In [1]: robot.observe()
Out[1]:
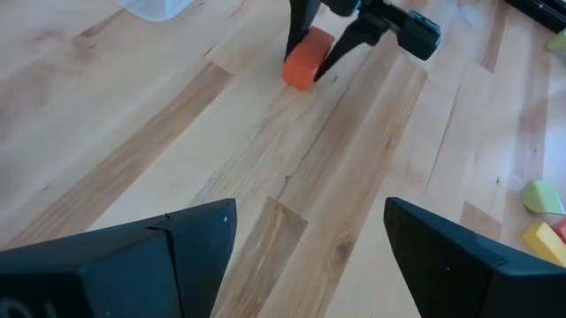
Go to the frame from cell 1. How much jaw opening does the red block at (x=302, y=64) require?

31 mm

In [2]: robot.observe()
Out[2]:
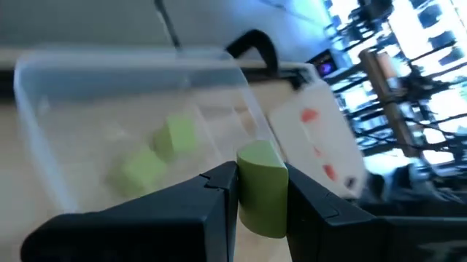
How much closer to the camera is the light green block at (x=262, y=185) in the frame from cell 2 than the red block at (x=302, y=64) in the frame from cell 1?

193 mm

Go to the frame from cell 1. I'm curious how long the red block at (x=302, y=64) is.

64 mm

